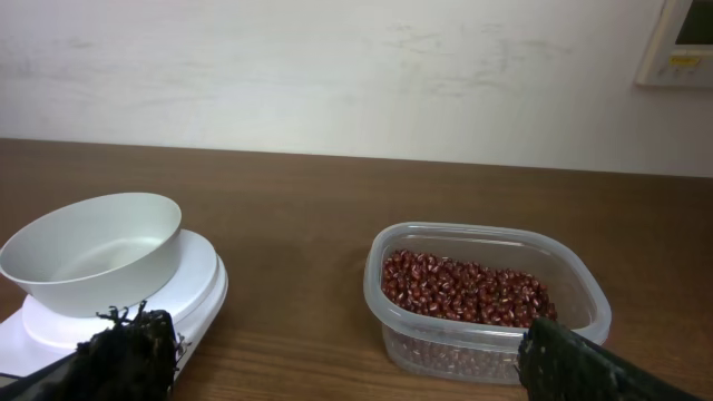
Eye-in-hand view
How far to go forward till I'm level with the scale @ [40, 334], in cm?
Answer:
Roughly 11.9 centimetres.
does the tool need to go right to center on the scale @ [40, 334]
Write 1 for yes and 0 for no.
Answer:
0
